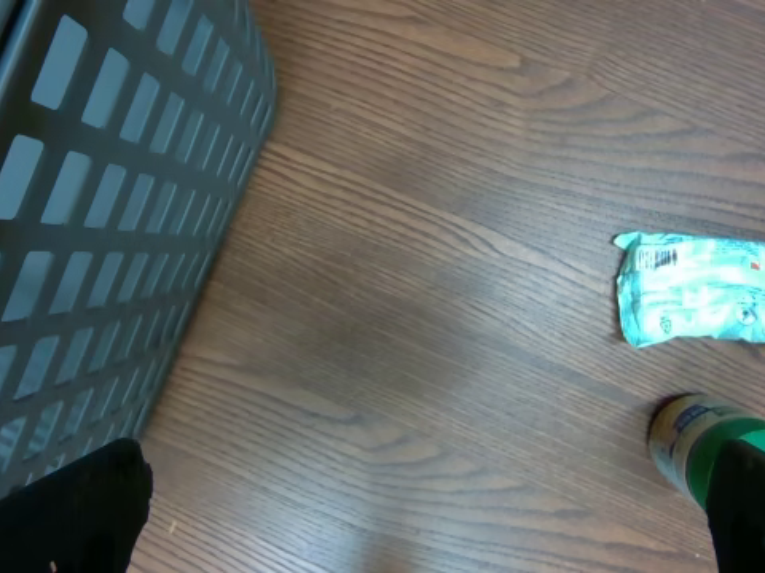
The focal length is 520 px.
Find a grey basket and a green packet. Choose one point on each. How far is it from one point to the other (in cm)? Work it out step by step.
Grey basket: pixel (53, 255), depth ≈ 18.1 cm
Green packet: pixel (705, 287), depth ≈ 33.9 cm
Difference in the image plane ≈ 32.2 cm
Depth difference = 33.9 - 18.1 = 15.8 cm
Straight-line distance = √(difference in the image plane² + depth difference²) = √(32.2² + 15.8²) = 35.9 cm
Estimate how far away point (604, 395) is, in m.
0.374
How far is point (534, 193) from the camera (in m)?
0.373
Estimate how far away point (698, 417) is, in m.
0.322
